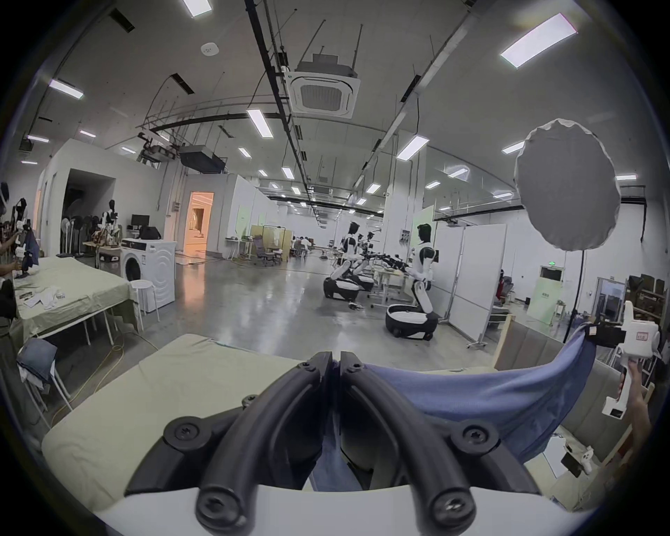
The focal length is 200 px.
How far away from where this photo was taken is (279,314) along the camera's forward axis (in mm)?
2780

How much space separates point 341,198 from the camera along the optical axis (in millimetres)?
8614

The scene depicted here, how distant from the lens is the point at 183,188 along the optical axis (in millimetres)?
5803

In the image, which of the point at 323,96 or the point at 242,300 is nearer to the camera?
the point at 323,96

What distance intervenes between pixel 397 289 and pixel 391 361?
397.4 cm

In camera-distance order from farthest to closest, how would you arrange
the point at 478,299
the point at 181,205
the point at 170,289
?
the point at 181,205
the point at 478,299
the point at 170,289

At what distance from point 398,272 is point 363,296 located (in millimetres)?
1211

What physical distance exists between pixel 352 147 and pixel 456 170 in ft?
14.083

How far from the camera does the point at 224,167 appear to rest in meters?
6.193

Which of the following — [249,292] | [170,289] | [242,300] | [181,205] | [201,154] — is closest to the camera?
[170,289]

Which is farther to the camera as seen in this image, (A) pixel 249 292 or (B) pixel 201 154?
(B) pixel 201 154

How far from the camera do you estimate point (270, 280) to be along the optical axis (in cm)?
475.8

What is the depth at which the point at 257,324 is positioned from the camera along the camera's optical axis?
2297 mm

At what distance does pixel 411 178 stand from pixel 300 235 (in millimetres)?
4769

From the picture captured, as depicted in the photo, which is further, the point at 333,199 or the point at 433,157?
the point at 333,199

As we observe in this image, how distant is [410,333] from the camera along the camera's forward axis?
2.429 meters

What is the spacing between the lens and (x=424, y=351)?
7.055 ft

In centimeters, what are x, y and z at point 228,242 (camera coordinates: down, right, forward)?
(-98.6, -391.7, 657.1)

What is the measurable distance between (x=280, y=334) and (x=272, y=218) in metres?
6.652

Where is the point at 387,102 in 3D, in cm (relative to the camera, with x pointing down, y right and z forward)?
(-453.9, 142.1, 404.6)

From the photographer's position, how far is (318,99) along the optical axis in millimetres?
2286

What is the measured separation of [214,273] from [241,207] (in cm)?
356.4

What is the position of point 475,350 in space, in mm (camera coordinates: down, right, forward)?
(1151, 1987, 2191)
